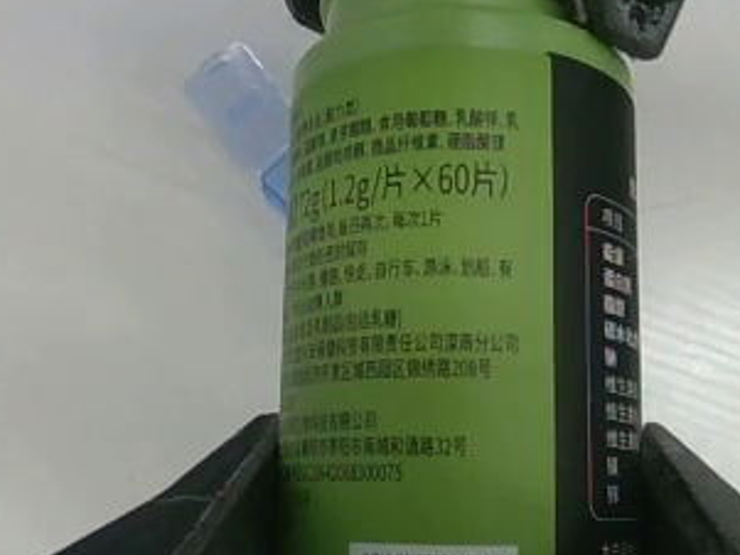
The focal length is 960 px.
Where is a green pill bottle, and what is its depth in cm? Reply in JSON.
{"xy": [458, 543], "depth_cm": 10.4}
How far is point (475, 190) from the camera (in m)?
0.112
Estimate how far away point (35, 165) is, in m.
0.371
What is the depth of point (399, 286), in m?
0.111
